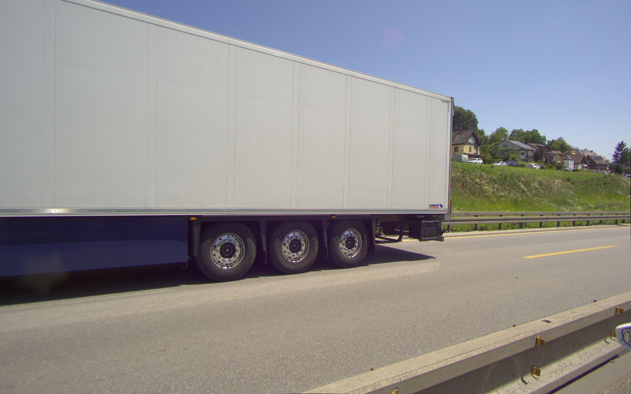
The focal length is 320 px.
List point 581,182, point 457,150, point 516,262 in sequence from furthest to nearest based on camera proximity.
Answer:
point 581,182 → point 457,150 → point 516,262

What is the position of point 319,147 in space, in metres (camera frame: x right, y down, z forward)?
(0.03, -0.98, 6.31)

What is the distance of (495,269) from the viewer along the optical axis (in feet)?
22.8

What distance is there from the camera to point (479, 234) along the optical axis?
44.2 ft

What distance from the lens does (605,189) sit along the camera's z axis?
217ft

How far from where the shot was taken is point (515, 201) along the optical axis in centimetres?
3099

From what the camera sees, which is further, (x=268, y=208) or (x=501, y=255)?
(x=501, y=255)

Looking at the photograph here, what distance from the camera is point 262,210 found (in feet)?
19.1

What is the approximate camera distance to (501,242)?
36.3ft

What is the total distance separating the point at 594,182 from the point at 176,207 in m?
90.2

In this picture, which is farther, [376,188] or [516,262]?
[516,262]

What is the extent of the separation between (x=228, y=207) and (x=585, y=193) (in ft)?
242

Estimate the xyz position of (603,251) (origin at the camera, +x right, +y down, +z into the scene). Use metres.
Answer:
(8.41, 1.49, 9.52)

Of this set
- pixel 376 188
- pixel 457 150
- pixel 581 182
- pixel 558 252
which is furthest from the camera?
pixel 581 182

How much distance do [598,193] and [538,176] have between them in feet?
68.7

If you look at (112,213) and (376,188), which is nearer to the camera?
(112,213)

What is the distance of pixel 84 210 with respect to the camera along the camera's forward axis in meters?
4.44

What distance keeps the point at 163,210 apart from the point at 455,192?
6.98 metres

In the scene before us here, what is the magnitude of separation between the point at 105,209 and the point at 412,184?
20.1 ft

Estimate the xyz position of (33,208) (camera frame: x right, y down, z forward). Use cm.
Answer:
(-366, 12, 416)

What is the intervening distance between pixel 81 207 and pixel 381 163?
544 cm

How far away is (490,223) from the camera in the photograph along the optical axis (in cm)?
1645

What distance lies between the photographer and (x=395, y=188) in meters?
7.40
